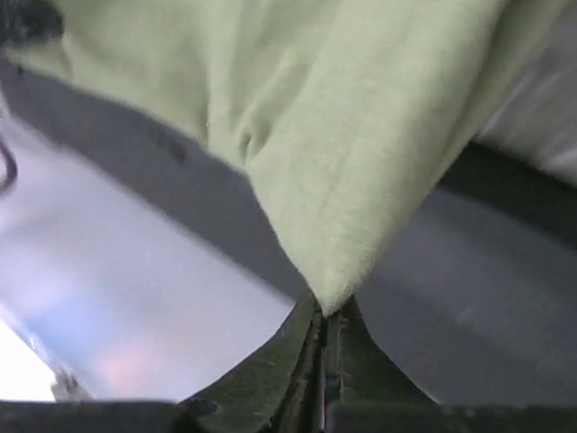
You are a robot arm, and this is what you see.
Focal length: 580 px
**Question:** is pixel (421, 253) more distant from the lens than pixel (38, 28)
Yes or no?
**Answer:** No

**Question:** Pixel (548, 132) is how far from the camera? Use a full sentence.
**Answer:** Relative to the camera, pixel (548, 132) sits at a depth of 0.149 m.

**Question:** How far apart are pixel (38, 28) and pixel (421, 253) in real space, point to point? Use a full sentence.
**Answer:** As the crow flies, pixel (38, 28) to pixel (421, 253) is 0.174 m.

**Question:** how far is it pixel (31, 100) to pixel (503, 264)
Use a full sentence.
**Answer:** The direct distance between pixel (31, 100) and pixel (503, 264) works out to 0.319 m.

**Question:** Say the depth of pixel (105, 370). Use a full sentence.
**Answer:** Along the camera's viewing axis, pixel (105, 370) is 0.568 m out.

**Question:** Compare the depth of pixel (31, 100) and pixel (503, 264); which is closer to the camera? Use a full sentence.
**Answer:** When pixel (31, 100) and pixel (503, 264) are compared by distance to the camera, the closer is pixel (503, 264).

**Question:** What is the distance between the camera and pixel (526, 344)? Use a full sentence.
**Answer:** The image puts pixel (526, 344) at a depth of 0.183 m.

